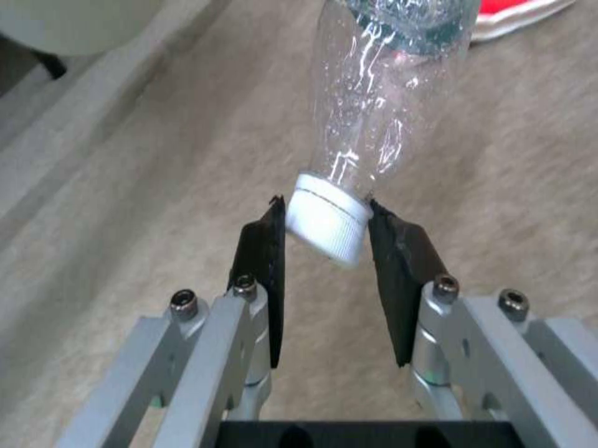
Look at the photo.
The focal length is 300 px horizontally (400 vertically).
Query: how far away is pixel (110, 72) from the camera in this shot
Result: I'd say 468 millimeters.
Query: Camera-to-pixel (575, 76) range?
Result: 243 millimeters from the camera.
Query: In this picture, how far from the camera is pixel (196, 33)?
Result: Maybe 446 millimeters.
Query: In this picture, how far from the camera is pixel (264, 180)?
Result: The camera is 282 millimeters from pixel (264, 180).
Query: For the log: distance between pixel (110, 72) and pixel (45, 344)?
Result: I get 337 millimeters.
